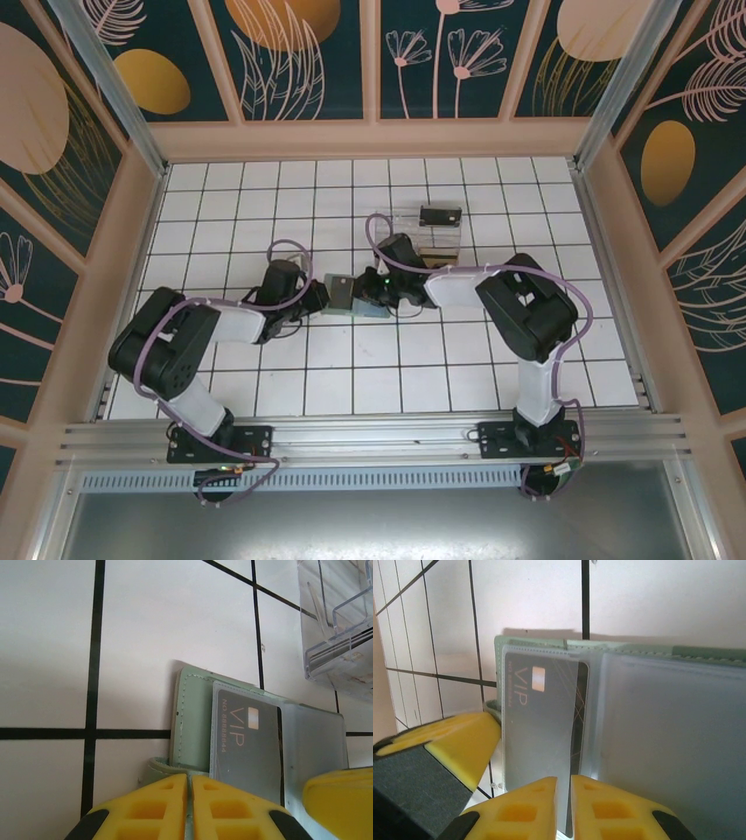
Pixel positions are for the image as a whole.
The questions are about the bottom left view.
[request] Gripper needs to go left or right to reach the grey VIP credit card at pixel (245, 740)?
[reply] right
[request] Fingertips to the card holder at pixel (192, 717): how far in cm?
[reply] around 2.9 centimeters
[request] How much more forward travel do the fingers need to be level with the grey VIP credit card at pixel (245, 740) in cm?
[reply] around 2.6 centimeters
